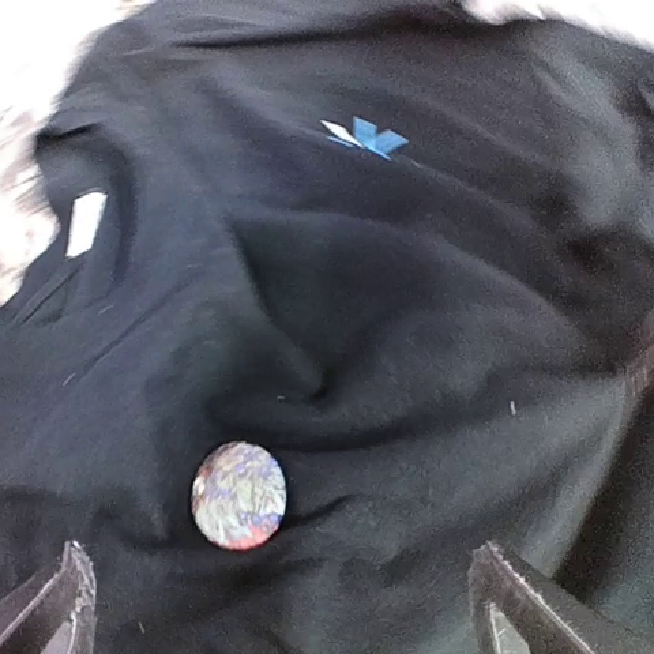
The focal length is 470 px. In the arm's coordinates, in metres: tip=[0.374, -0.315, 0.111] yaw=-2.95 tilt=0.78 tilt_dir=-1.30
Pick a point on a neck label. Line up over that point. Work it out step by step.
Neck label: pixel (86, 222)
Going straight down, the gripper lands at: (302, 539)
Error right in the image: about -0.114 m
Error up in the image: about 0.160 m
Image right, in the arm's axes = (cos(yaw), sin(yaw)) = (cos(-2.95), sin(-2.95)) = (-0.982, -0.190)
Image up, in the arm's axes = (-sin(yaw), cos(yaw)) = (0.190, -0.982)
Move = error right * image right + error up * image up = -0.114 * (-0.982, -0.190) + 0.160 * (0.190, -0.982) = (0.142, -0.135) m
Goal = tip + move = (0.374, -0.315) + (0.142, -0.135) = (0.516, -0.450) m
Distance to move = sqrt(0.142^2 + (-0.135)^2) = 0.196 m
Lined up before moving (within 0.02 m)? 0.196 >= 0.02, so no
